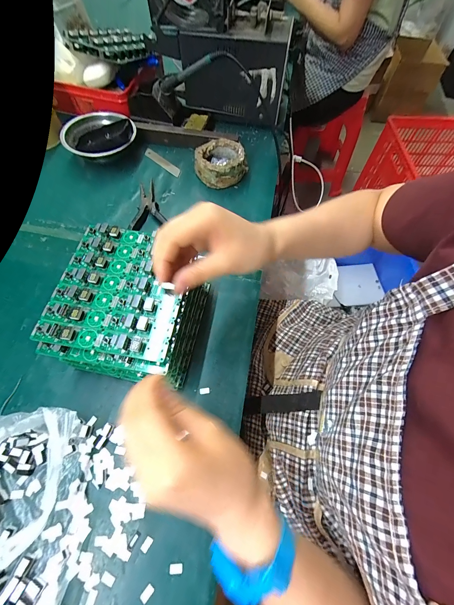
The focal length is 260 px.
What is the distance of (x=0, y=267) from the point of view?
382mm

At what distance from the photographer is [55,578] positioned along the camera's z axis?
237 millimetres

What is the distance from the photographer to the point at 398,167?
1.210 m

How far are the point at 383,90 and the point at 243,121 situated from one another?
178.4cm

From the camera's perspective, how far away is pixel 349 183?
1581 millimetres

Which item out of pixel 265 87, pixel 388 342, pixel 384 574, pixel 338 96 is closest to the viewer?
pixel 384 574

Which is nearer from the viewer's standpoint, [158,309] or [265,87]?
[158,309]

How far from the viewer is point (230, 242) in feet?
0.743

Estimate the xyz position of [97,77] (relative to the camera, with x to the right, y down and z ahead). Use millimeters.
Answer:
(-232, -403, 469)

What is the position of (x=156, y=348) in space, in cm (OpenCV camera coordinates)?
(-6.8, 4.4, 25.4)

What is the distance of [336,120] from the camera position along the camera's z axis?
118.7 centimetres

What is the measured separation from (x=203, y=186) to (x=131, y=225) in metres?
0.146

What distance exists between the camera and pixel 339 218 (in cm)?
32.1

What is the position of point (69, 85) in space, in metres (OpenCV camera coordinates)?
(-0.290, -0.401, 0.481)

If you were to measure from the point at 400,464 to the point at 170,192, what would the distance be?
0.463 meters

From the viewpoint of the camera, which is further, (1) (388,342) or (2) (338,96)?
(2) (338,96)

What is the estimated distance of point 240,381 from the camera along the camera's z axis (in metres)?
0.325

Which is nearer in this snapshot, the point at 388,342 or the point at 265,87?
the point at 388,342

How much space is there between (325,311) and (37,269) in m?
0.487

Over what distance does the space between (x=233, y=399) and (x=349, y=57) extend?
3.910 feet

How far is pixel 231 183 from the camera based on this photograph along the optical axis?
18.09 inches

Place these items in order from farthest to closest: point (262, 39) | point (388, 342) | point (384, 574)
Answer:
1. point (262, 39)
2. point (388, 342)
3. point (384, 574)

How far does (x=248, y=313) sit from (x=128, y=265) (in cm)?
16.5
